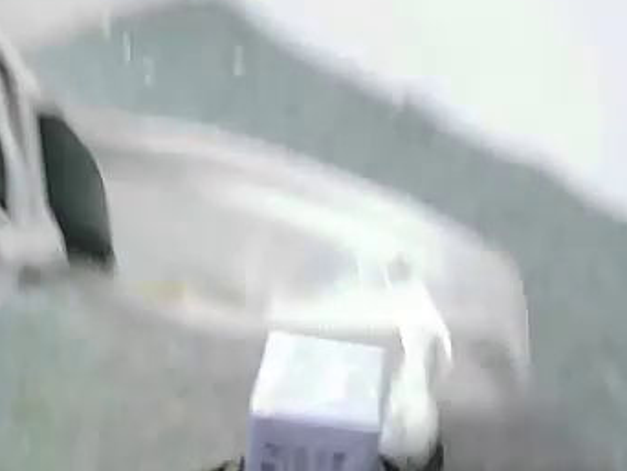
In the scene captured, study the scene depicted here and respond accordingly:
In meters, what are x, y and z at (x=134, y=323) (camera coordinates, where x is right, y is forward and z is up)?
(-0.091, 0.422, -0.045)

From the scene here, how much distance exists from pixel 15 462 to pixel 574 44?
0.362 m

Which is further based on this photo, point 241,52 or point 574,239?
point 241,52

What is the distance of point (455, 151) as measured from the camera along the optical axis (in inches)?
21.01

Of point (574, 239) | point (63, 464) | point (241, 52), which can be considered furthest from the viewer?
point (241, 52)

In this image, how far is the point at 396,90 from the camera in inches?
22.63

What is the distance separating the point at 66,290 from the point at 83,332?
0.033 metres

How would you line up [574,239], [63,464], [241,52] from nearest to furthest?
1. [63,464]
2. [574,239]
3. [241,52]

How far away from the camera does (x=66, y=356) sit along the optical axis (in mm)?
406

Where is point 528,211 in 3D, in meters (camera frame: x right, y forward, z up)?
(0.128, 0.490, 0.014)

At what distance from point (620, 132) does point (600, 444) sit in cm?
19.5

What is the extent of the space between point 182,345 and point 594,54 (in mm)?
275

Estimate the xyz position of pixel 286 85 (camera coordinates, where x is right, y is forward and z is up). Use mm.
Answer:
(-18, 593, 105)

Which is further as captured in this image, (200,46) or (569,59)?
(200,46)

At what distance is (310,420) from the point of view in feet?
0.349

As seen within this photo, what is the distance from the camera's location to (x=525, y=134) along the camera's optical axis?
1.697ft

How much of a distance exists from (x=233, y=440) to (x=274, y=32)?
0.366m

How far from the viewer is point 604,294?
0.439 metres

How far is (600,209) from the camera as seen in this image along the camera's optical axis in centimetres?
49.0

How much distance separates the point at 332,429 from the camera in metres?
0.106

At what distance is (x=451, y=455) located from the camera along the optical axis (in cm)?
35.5

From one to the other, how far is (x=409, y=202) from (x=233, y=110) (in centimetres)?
14.6

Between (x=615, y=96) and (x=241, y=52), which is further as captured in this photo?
(x=241, y=52)
